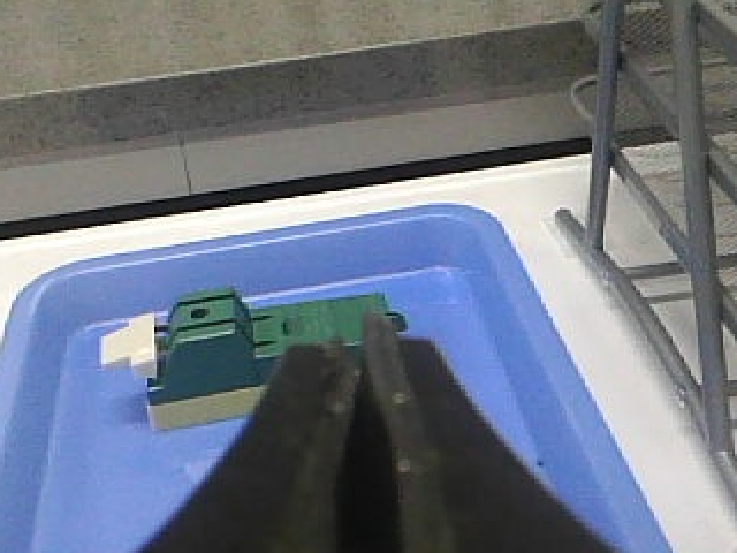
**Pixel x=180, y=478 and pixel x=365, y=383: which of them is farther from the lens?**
pixel x=180, y=478

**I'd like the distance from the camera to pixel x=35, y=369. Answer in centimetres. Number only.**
56.1

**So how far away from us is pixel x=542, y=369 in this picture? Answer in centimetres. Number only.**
50.2

